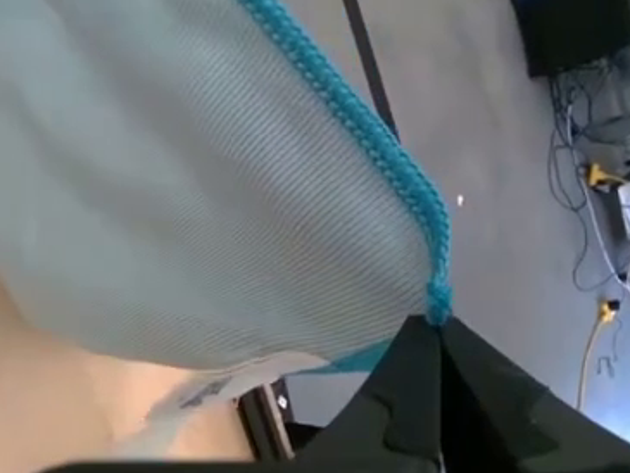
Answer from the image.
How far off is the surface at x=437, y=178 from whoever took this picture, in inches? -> about 78.9 inches
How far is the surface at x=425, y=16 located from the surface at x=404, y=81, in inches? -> about 12.8 inches
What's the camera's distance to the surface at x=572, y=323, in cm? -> about 252.8 centimeters
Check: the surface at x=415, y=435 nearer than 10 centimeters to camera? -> yep
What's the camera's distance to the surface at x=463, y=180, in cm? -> about 210.3 centimeters
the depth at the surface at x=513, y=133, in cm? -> about 238.2 centimeters
